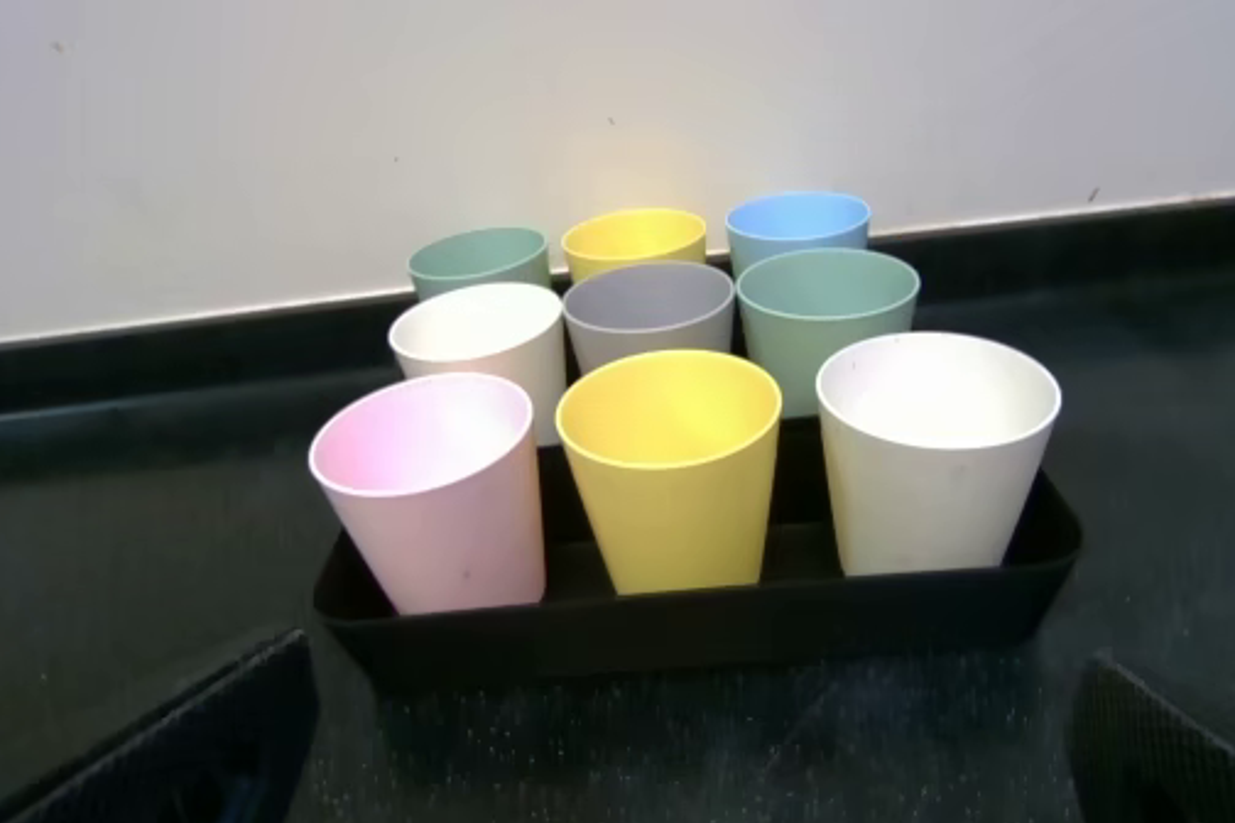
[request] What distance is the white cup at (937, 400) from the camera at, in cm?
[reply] 28.2
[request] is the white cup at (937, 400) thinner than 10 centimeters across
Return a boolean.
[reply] true
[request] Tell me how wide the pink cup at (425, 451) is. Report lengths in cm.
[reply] 6.7
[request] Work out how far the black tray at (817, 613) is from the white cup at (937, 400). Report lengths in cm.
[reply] 8.7
